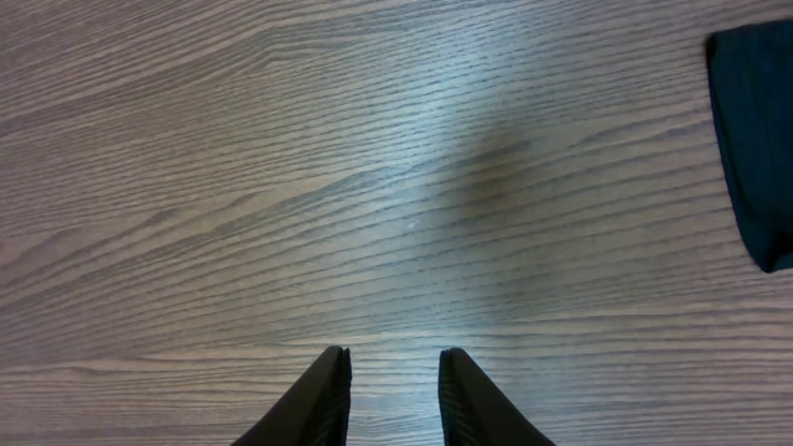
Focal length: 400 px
How much space is there between your fingertips and the dark garment at pixel [756, 136] in metres?
Answer:
Estimated at 0.249 m.
